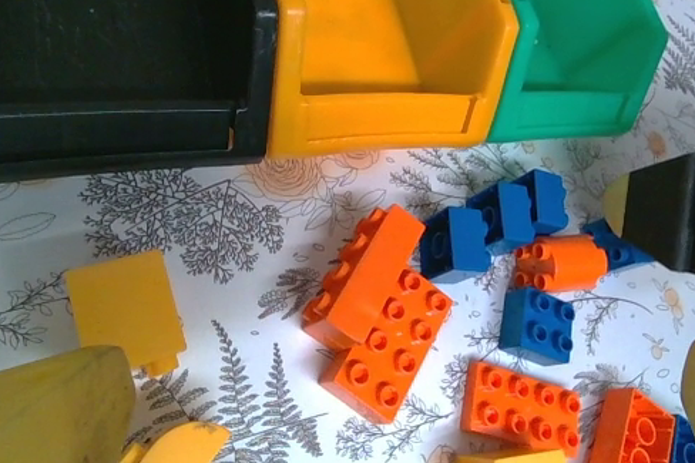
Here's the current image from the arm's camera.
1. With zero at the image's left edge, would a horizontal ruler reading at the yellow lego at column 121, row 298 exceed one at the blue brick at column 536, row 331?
No
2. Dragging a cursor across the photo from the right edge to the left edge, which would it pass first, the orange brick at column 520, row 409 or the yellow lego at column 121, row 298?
The orange brick
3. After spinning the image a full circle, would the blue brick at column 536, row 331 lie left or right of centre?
Right
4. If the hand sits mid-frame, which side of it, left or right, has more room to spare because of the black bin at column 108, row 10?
Right
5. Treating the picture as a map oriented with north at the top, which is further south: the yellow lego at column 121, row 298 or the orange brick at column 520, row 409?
The orange brick
